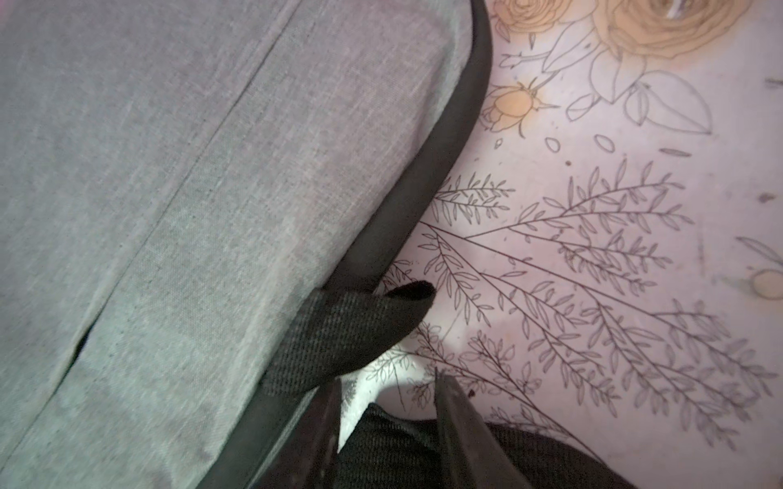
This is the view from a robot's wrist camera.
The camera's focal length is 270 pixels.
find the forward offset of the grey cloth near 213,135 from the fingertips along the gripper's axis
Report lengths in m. 0.038 metres
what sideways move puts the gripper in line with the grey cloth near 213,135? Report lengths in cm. 6.2 centimetres left
